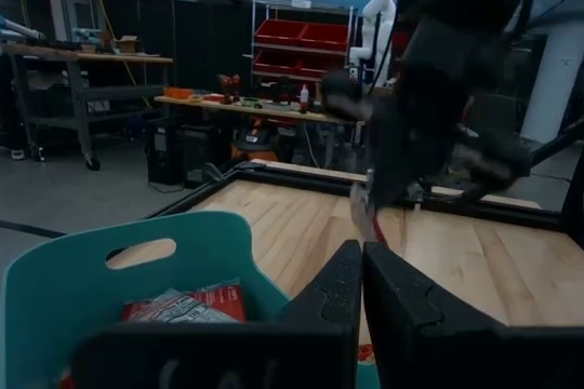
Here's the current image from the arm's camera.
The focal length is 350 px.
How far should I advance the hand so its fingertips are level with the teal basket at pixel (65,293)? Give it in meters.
0.145 m
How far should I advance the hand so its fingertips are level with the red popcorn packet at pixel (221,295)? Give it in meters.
0.196 m
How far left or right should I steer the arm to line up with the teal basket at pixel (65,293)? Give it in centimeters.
23.2 cm to the left
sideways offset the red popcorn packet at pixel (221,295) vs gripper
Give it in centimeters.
12.2 cm to the left
